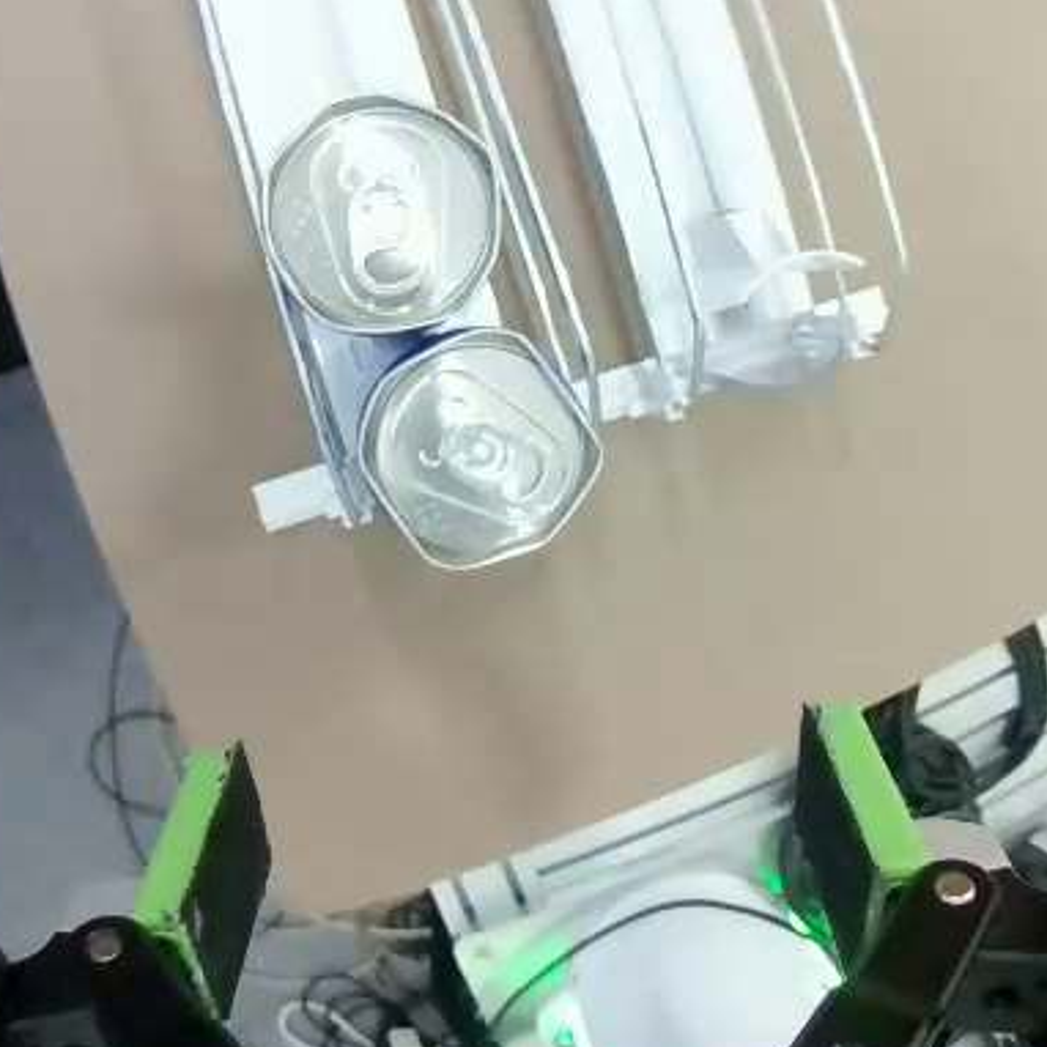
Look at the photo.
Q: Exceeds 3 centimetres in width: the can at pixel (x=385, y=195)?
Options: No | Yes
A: Yes
